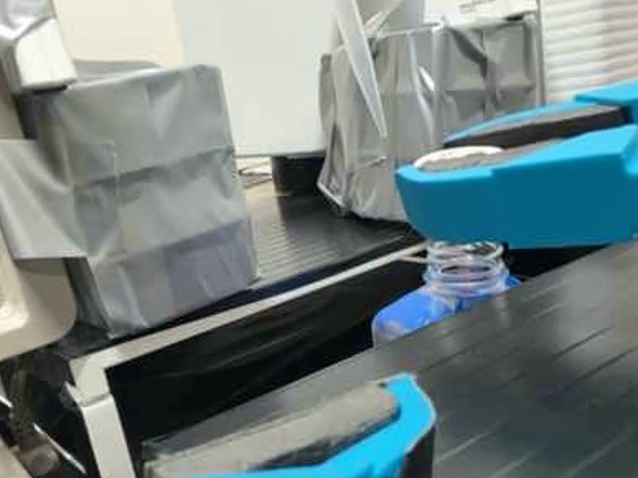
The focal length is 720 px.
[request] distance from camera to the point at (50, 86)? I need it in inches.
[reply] The depth is 11.4 inches.
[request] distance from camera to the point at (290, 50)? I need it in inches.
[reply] The depth is 23.7 inches.
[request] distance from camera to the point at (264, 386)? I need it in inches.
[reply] The depth is 26.7 inches.
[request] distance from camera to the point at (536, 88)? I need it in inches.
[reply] The depth is 17.9 inches.
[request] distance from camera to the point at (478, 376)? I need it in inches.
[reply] The depth is 9.1 inches.
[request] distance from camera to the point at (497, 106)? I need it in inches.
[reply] The depth is 17.1 inches.
